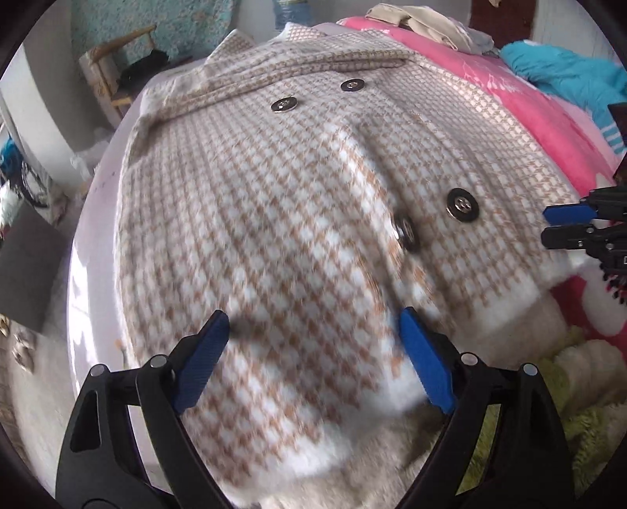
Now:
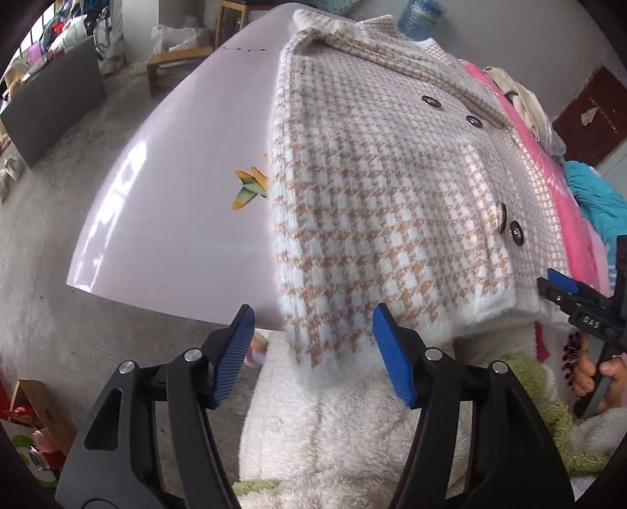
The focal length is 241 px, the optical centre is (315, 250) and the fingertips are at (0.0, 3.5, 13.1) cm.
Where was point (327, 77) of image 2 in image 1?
[156, 175]
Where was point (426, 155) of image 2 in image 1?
[269, 203]
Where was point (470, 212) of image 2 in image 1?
[353, 254]
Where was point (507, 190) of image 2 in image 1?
[424, 150]
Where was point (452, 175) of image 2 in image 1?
[318, 202]
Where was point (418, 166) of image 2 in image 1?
[259, 231]
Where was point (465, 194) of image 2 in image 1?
[343, 224]
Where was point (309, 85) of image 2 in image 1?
[135, 206]
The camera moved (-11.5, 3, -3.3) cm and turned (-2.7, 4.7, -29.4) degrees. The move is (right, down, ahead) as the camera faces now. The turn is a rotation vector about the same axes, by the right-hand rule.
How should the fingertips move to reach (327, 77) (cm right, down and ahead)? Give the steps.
Match in image 1: (156, 175)
Lens distortion: too large to triangulate
Estimated depth ≈ 18.9 cm
Right of the camera ≈ 1.2 cm
Down from the camera ≈ -16.6 cm
From the fingertips = (right, down, depth) − fingertips = (1.2, -16.6, 18.9) − (0.0, 3.5, 13.1) = (1.2, -20.1, 5.8) cm
If I closed now, would that point be between the fingertips? no
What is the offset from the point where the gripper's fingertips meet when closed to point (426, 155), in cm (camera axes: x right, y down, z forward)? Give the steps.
Match in image 1: (269, 203)
Lens distortion: too large to triangulate
Estimated depth ≈ 17.8 cm
Right of the camera ≈ 9.4 cm
Down from the camera ≈ -8.1 cm
From the fingertips = (right, down, depth) − fingertips = (9.4, -8.1, 17.8) − (0.0, 3.5, 13.1) = (9.4, -11.6, 4.7) cm
If I closed now, would that point be between the fingertips? no
